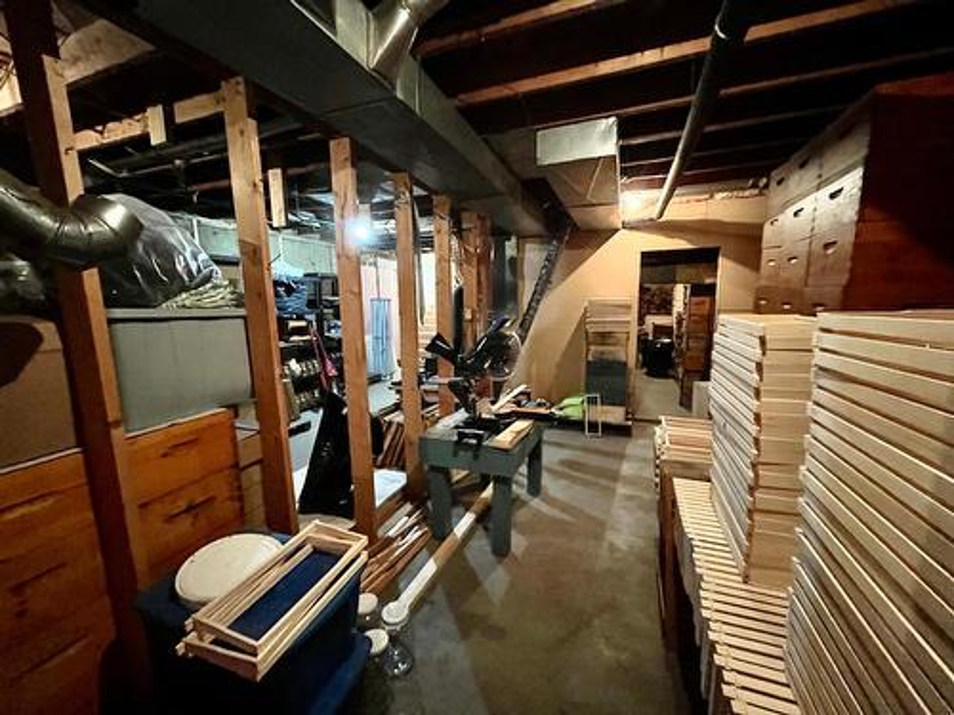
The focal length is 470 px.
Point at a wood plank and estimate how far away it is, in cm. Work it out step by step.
Location: (260, 304)
Endpoints: (233, 79), (287, 532)
Apparent size = sqrt((287 - 233)^2 + (532 - 79)^2) = 456 px
Actual size ≈ 152.1 cm
Depth = focal length * actual size / apparent size = 470 * 152.1 / 456 = 156.8 cm
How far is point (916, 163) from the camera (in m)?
1.473
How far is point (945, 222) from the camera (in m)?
1.460
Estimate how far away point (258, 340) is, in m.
1.599
